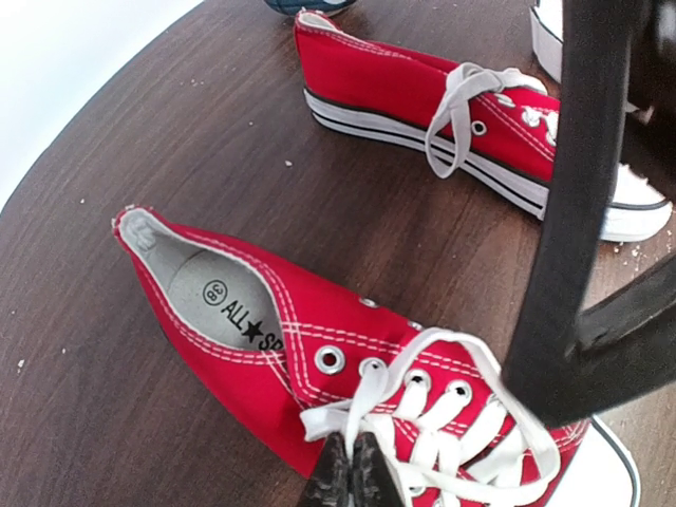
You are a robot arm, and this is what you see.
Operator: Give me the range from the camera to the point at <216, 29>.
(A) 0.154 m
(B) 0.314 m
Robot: (B) 0.314 m
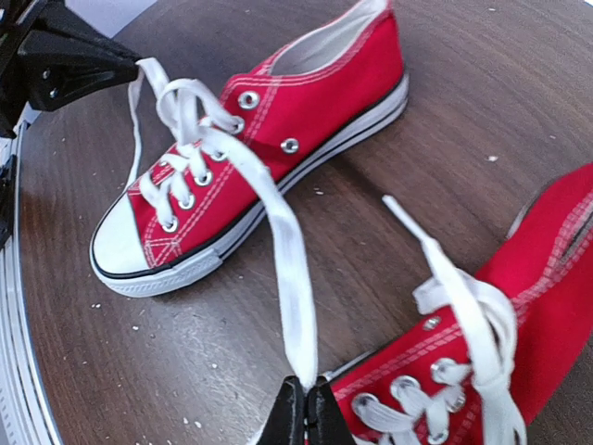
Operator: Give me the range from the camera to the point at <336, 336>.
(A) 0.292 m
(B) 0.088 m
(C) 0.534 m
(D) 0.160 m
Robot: (D) 0.160 m
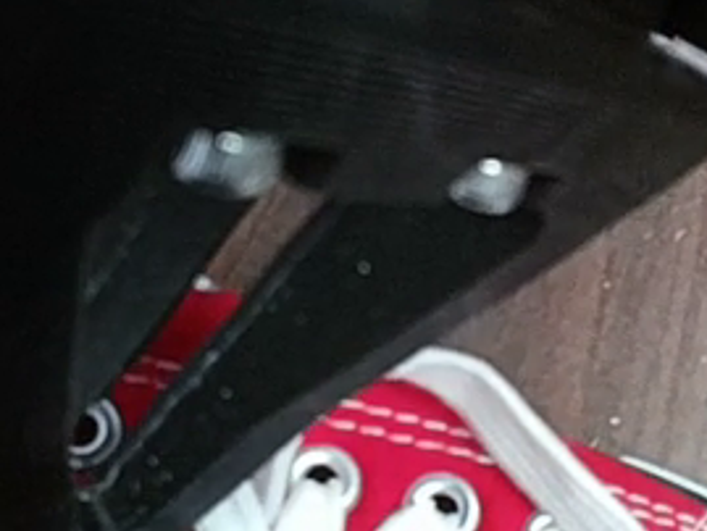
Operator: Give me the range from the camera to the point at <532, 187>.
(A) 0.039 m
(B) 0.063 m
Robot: (B) 0.063 m
